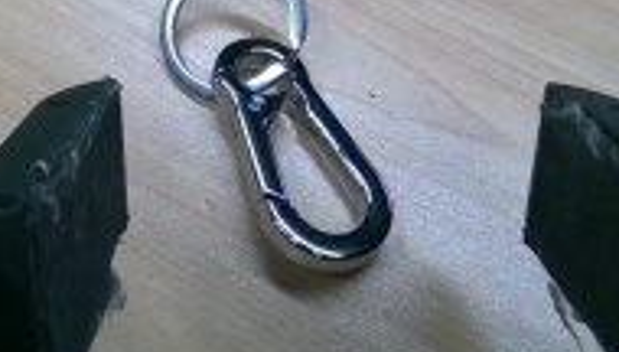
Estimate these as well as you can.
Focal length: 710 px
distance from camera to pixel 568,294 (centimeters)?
It's 9.3 centimeters away.

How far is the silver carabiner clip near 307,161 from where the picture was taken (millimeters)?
Maybe 135 millimeters.

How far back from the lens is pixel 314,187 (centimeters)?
Estimated at 13.2 centimeters.

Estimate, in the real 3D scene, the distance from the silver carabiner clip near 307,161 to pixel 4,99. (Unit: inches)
Around 2.4 inches.

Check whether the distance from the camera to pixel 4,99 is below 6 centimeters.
No.

